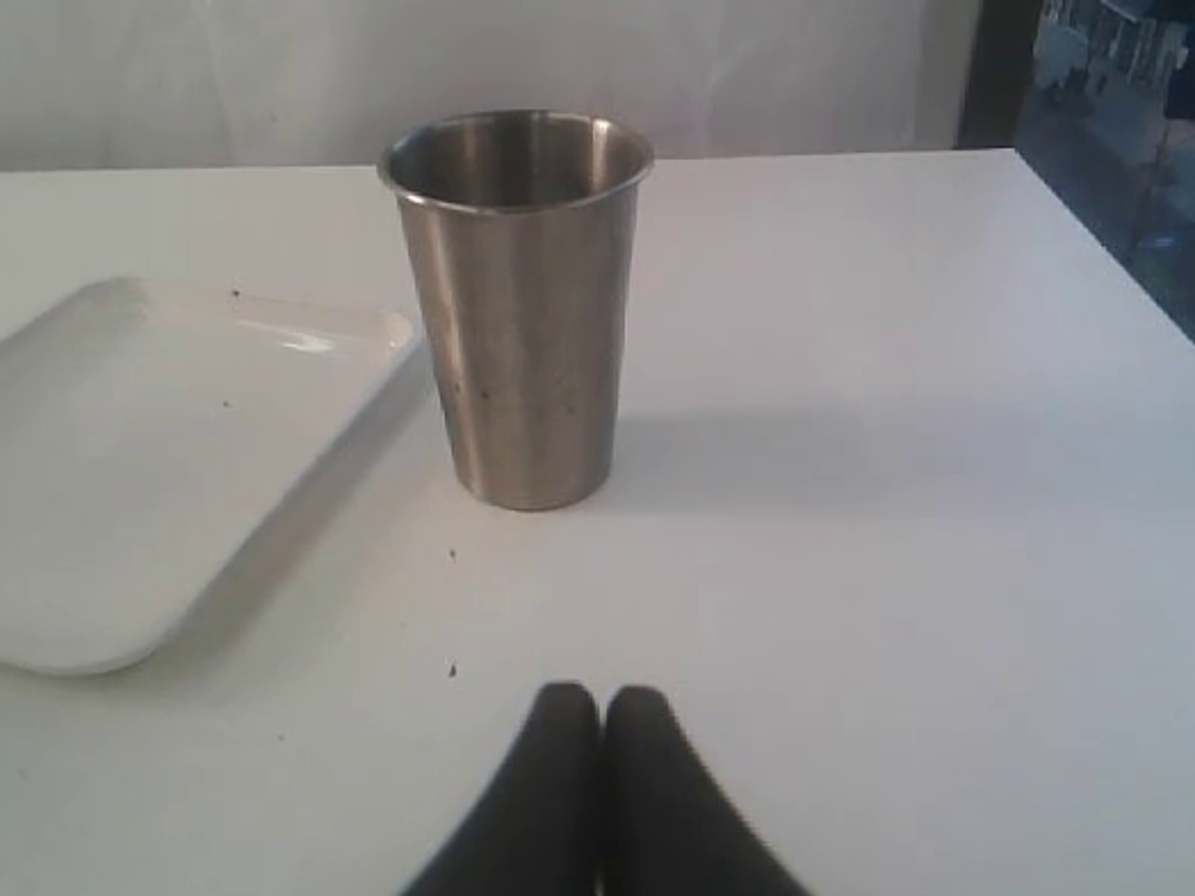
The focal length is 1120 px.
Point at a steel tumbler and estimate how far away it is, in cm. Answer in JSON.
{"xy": [521, 306], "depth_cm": 35.0}
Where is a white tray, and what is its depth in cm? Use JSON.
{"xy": [90, 477], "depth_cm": 43.5}
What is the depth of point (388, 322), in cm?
52.2
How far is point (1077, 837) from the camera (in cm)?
29.6
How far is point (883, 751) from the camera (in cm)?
32.0
